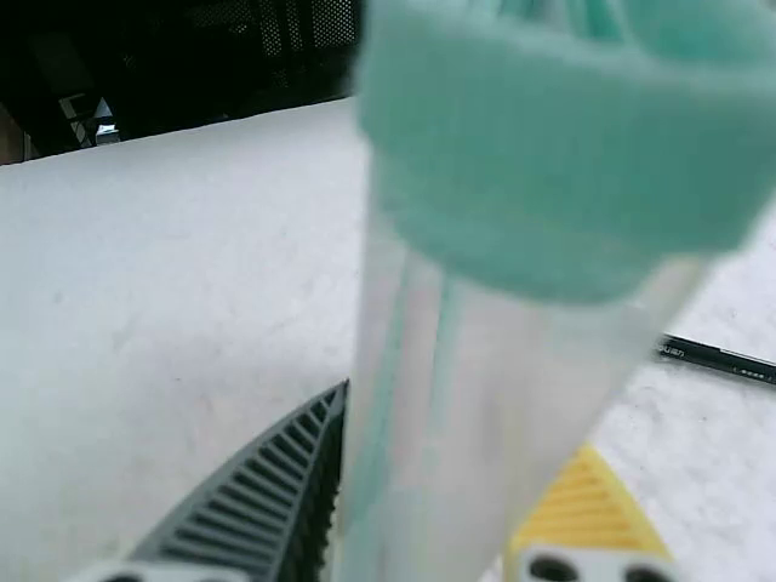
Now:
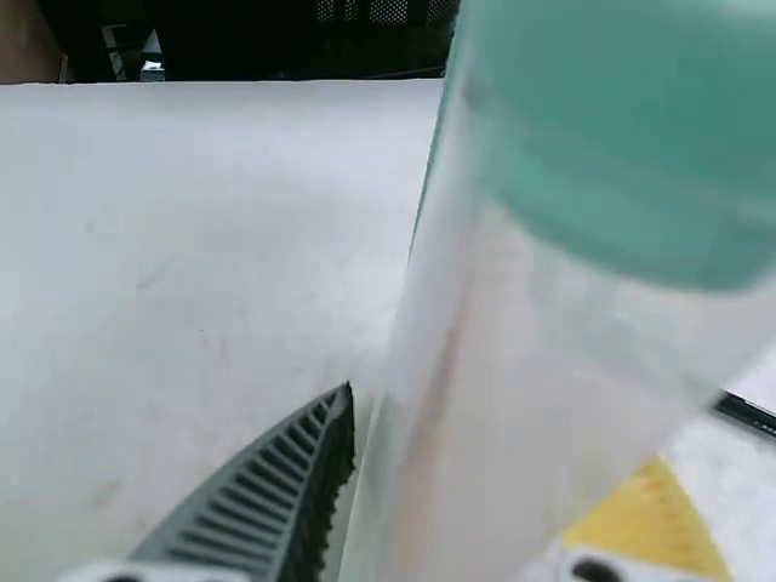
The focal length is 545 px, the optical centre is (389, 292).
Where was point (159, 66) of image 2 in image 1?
[113, 128]
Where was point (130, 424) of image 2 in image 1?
[118, 478]
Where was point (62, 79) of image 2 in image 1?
[27, 156]
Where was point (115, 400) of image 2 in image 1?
[101, 457]
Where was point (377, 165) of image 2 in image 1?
[331, 187]
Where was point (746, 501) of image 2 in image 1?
[731, 449]
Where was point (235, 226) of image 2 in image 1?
[200, 269]
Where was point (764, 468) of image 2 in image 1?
[745, 414]
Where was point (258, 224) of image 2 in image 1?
[222, 263]
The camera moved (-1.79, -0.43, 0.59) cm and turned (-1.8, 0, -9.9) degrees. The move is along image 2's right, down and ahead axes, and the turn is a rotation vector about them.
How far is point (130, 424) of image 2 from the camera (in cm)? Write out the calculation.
Match in image 1: (118, 478)
Lens distortion: small
With the camera's turn undone = (118, 478) rotated by (1.8, 0, 9.9) degrees = (94, 410)
Disparity in x = 94 − 130 = -36 px
Pixels from centre = 94 − 389 = -295 px
Depth = (focal length × move right − pixels from centre × move ahead) ÷ disparity = (545 × (-1.79) − (-295) × 0.59) ÷ (-36) = (-975.55 − (-174.05)) ÷ (-36) = -801.5 ÷ (-36) = 22.3 cm
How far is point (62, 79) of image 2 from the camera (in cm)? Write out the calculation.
Match in image 1: (27, 156)
Lens distortion: small
With the camera's turn undone = (27, 156) rotated by (1.8, 0, 9.9) degrees = (54, 77)
Disparity in x = 54 − 62 = -8 px, too small to triangulate
Depth ≈ 116.1 cm
